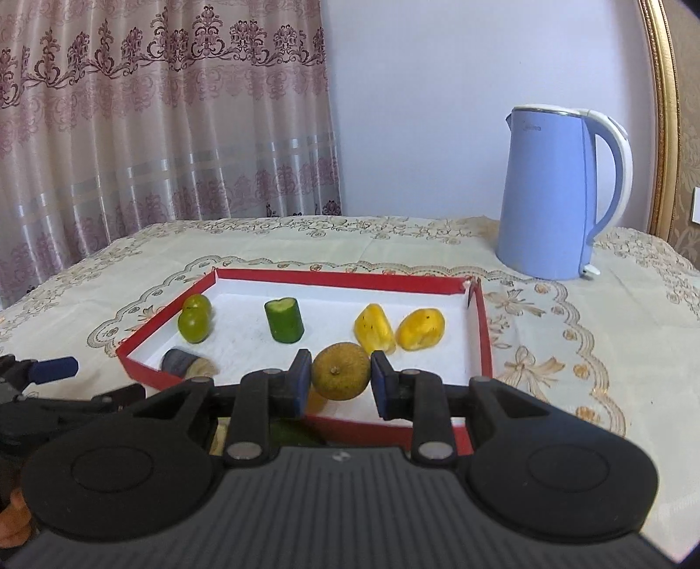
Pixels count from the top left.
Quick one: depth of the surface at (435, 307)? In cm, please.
33.5 centimeters.
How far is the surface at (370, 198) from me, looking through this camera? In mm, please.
1353 millimeters.
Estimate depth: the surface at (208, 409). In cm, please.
7.8 centimeters.
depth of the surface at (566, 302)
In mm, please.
321 millimeters.
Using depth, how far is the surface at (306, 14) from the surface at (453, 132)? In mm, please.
826 millimeters.
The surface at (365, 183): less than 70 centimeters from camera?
Nope.
